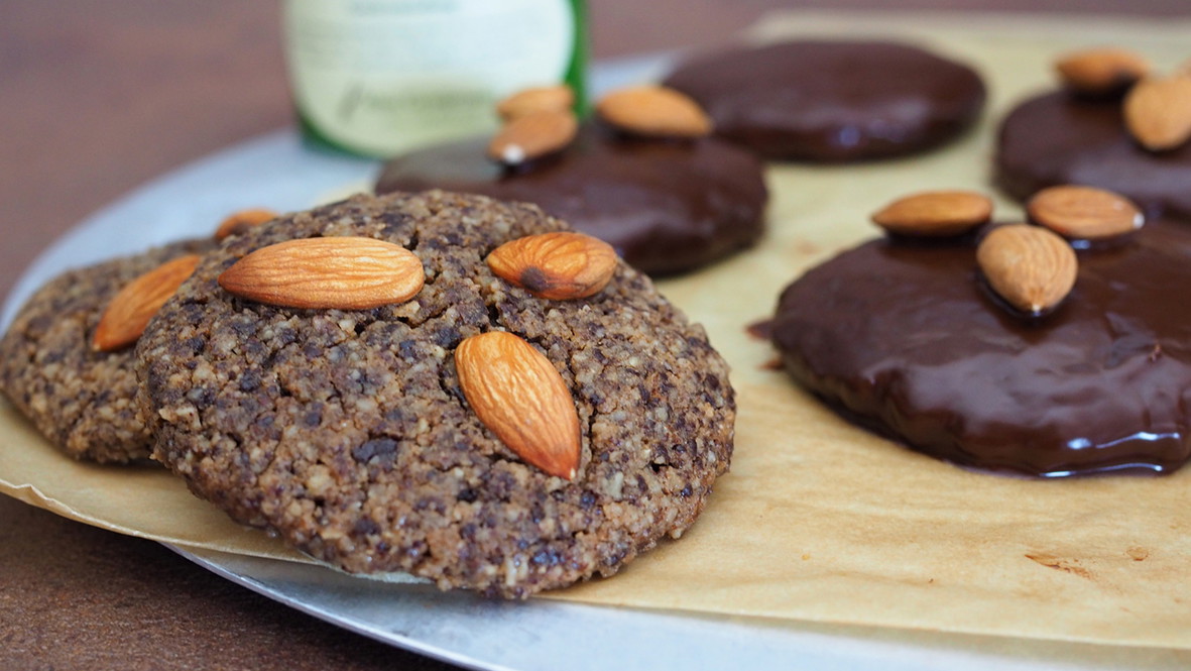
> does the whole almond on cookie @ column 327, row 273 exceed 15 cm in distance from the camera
yes
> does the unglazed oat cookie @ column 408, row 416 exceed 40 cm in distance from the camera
no
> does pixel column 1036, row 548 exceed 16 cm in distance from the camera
yes
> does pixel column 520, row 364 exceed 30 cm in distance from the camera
no
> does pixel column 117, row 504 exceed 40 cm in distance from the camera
no
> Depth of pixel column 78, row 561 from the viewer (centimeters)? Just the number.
23.0
